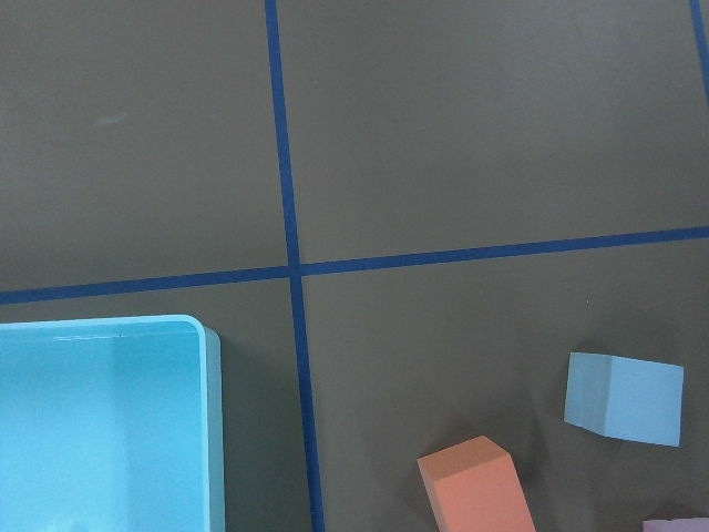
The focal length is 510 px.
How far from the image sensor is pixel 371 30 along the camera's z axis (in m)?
0.464

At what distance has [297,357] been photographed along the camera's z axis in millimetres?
432

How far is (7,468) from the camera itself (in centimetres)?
40.5

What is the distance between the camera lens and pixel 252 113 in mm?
449

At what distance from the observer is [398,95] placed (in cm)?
46.0

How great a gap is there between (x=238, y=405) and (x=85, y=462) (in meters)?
0.127

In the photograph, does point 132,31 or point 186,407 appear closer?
point 186,407

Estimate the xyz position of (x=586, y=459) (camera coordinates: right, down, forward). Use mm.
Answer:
(199, 164, 439)

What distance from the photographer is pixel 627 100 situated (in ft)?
1.553

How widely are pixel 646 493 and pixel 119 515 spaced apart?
43.9cm

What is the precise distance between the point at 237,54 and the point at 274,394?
29.6 centimetres

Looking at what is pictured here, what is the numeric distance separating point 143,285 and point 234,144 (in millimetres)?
142

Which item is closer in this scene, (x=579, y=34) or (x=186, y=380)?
(x=186, y=380)

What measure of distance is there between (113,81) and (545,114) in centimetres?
38.3

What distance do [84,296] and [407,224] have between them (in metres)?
0.277

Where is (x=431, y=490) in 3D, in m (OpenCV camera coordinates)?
(0.059, 0.171, 0.397)

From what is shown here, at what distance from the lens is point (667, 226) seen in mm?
464

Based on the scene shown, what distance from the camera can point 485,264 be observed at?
450 millimetres

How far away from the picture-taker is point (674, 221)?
0.465m

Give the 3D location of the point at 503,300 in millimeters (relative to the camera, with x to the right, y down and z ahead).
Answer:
(130, 29, 448)
